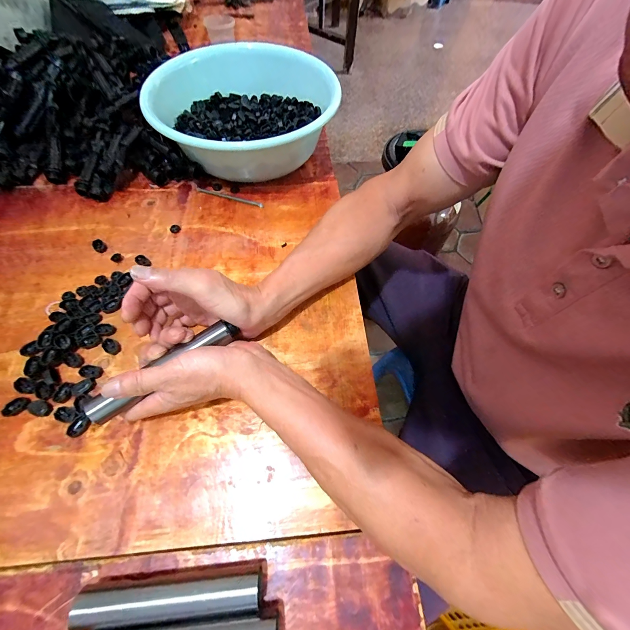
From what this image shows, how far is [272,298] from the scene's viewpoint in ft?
0.99

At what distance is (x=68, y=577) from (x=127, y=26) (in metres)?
1.04

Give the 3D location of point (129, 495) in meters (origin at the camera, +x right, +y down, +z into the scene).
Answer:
(-0.176, 0.172, 0.263)

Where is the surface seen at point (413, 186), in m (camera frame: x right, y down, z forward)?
(0.116, -0.151, 0.326)

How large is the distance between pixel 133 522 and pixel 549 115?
48.4 cm

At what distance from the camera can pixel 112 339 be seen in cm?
33.2

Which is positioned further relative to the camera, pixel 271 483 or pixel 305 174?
pixel 305 174

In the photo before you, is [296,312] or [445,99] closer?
[296,312]

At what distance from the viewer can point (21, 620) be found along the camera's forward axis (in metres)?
0.22

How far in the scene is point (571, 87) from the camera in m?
0.19

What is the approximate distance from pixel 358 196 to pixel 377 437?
28.3 centimetres

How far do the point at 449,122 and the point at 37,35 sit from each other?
30.14 inches

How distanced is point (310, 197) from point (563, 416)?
419 mm

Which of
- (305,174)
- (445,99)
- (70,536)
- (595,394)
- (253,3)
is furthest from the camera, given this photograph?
(445,99)

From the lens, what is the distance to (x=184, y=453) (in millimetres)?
280

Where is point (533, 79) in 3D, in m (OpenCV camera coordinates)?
(0.169, -0.182, 0.214)

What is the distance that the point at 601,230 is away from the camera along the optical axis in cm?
18.0

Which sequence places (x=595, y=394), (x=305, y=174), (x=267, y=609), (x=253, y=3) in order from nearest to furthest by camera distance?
(x=595, y=394) < (x=267, y=609) < (x=305, y=174) < (x=253, y=3)

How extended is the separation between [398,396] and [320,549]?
0.74m

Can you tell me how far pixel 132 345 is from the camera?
1.082 feet

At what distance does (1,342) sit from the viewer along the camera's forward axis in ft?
1.07

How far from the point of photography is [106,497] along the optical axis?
0.860 ft

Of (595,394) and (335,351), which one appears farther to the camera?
(335,351)
